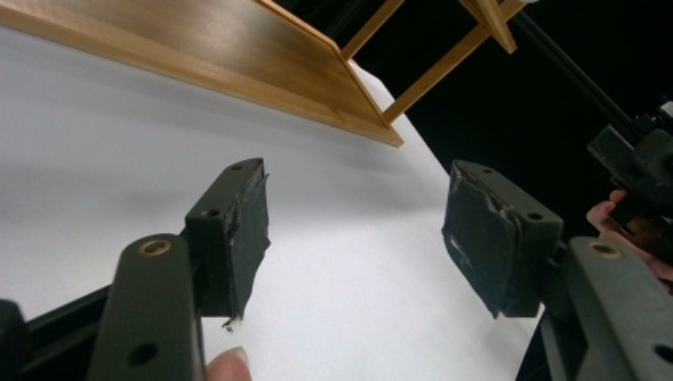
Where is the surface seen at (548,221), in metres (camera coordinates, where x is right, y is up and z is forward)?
(0.047, -0.007, 0.076)

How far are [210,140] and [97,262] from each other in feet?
0.35

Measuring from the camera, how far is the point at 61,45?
176 mm

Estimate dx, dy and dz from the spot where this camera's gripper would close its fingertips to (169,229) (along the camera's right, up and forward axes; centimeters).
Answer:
(-8.2, -2.2, 5.0)

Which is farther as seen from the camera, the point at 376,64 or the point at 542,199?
the point at 376,64

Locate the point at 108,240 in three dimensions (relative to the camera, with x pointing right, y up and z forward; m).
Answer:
(-0.090, -0.020, 0.136)

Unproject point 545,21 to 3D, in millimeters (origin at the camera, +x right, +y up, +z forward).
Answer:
(708, 575, 1159)

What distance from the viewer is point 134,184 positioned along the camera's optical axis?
0.16 meters

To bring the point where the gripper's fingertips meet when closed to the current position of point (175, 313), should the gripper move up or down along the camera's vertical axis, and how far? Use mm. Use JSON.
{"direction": "down", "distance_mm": 24}

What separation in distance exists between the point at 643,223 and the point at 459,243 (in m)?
0.34

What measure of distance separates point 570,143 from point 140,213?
1292 millimetres

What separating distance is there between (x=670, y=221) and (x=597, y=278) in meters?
0.36

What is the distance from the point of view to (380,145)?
1.476 feet

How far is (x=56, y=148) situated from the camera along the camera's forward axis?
14.3cm

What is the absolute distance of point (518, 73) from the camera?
3.937 ft

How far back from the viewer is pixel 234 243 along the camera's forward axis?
0.08m

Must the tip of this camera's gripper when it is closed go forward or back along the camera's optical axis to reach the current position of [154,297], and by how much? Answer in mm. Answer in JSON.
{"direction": "back", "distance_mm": 52}

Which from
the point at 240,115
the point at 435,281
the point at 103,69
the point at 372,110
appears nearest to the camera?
the point at 103,69

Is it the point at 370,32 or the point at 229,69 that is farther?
the point at 370,32

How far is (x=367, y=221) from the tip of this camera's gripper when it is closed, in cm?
19.6

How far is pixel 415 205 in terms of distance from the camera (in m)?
0.41

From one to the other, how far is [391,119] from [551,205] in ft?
2.96

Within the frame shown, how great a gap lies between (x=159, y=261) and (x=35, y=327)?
2.0 centimetres

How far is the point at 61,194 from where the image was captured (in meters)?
0.13

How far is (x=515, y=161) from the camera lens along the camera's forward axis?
1.20m

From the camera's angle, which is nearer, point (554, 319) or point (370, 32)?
point (554, 319)

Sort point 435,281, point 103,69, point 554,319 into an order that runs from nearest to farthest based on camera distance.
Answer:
point 554,319 < point 103,69 < point 435,281
